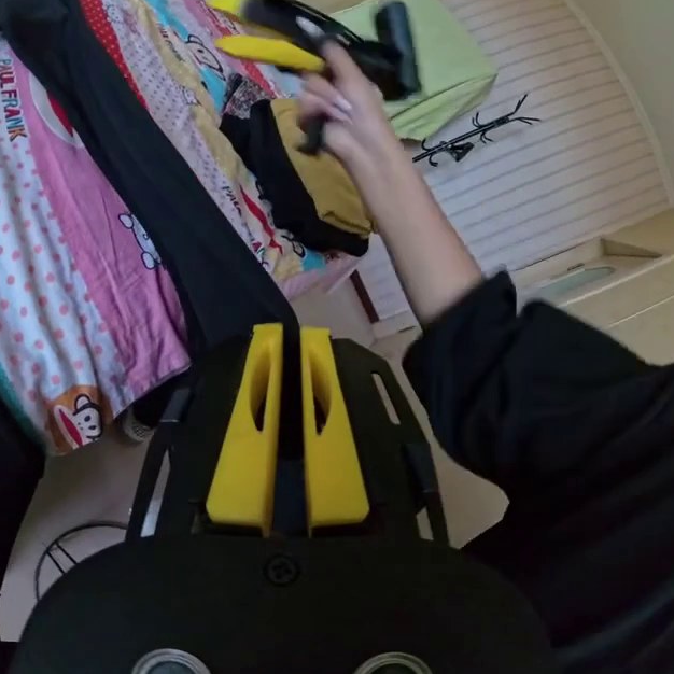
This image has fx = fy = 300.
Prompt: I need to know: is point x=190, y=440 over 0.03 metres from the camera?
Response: Yes

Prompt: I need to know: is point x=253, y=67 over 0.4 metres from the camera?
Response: Yes

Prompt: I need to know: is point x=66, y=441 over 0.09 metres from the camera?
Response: Yes

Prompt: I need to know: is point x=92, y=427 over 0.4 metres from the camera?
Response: No

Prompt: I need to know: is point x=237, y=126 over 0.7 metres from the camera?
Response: No

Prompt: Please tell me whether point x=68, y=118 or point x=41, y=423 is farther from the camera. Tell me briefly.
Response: Point x=68, y=118 sits farther back.

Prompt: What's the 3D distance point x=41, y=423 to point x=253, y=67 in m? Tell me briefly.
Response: My estimate is 0.98 metres.

